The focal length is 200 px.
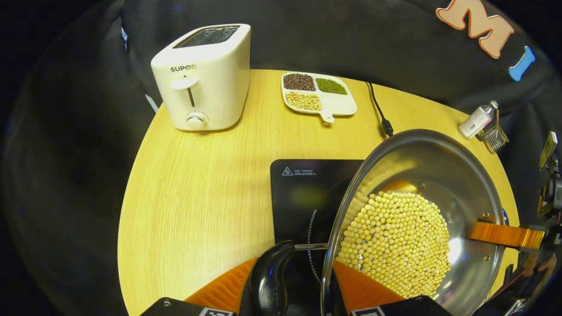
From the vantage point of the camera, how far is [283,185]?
224mm

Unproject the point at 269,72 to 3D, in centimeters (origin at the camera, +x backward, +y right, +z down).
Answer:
(-44.4, -3.2, -24.2)

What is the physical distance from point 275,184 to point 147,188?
0.636 feet

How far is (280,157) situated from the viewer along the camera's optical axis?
0.302m

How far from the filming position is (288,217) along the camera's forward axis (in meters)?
0.203

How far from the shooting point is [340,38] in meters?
0.368

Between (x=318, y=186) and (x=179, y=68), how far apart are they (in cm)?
24.9

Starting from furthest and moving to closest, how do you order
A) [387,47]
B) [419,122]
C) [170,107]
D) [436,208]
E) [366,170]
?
[419,122]
[387,47]
[170,107]
[436,208]
[366,170]

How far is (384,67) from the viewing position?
426mm

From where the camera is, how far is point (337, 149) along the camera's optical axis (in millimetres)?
328

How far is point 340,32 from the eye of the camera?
0.349 meters

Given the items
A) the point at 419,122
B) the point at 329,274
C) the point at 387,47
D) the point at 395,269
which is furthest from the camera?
the point at 419,122

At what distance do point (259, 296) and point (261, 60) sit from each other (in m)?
0.511

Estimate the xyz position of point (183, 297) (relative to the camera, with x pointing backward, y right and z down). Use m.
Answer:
(-0.160, -0.127, 0.189)

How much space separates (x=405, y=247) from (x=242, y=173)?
0.238 meters

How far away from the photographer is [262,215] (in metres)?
0.242

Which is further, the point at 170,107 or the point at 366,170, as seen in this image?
the point at 170,107

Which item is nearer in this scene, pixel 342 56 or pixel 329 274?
pixel 329 274

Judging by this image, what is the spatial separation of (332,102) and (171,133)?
0.317m

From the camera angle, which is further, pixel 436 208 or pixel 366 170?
pixel 436 208

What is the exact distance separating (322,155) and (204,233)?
0.728 ft

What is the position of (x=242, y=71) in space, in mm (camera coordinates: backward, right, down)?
(-294, -65, -165)

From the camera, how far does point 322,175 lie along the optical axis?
236 mm
